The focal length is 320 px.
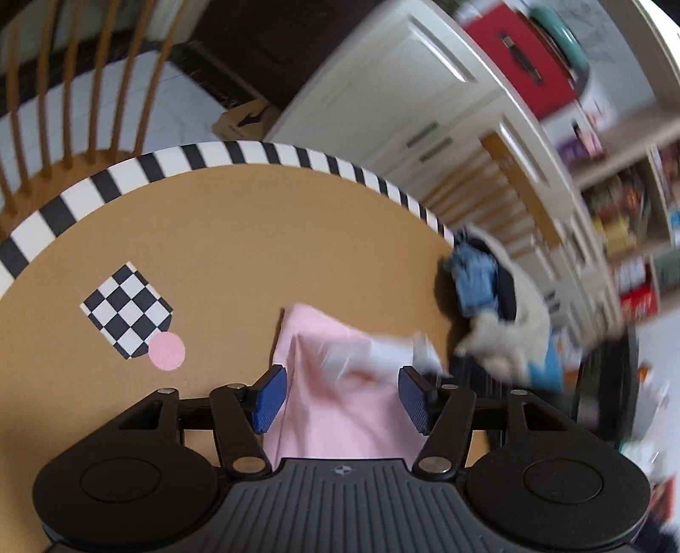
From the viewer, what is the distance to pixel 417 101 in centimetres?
87.9

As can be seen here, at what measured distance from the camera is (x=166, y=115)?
42.71 inches

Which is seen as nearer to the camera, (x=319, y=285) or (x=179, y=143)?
(x=319, y=285)

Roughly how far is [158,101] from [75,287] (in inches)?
57.07

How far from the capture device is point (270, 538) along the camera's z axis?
41mm

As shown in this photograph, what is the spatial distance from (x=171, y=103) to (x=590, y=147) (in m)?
1.72

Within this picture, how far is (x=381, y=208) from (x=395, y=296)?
0.404 ft

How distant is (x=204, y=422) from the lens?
0.08 m

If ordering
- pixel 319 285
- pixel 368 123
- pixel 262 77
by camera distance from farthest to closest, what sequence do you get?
pixel 262 77, pixel 368 123, pixel 319 285

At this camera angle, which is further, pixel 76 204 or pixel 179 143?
pixel 179 143

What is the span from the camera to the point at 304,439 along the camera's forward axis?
0.21m

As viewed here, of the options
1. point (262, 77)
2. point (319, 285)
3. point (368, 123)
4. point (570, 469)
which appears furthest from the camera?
point (262, 77)

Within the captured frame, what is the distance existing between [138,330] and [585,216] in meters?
1.29

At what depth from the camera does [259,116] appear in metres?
1.26

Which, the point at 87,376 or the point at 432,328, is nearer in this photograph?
the point at 87,376

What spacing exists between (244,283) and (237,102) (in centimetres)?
156.0

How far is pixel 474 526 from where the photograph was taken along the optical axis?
4.3cm

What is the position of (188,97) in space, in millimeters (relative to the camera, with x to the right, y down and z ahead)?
(-755, -963, 1195)

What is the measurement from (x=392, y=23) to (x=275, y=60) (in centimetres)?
84.6

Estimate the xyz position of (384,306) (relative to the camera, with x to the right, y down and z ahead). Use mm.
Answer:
(43, 12, 329)

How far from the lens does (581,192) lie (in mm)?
931

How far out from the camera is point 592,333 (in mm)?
1189

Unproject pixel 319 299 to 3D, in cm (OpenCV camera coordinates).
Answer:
(-2.1, 0.4, 27.6)
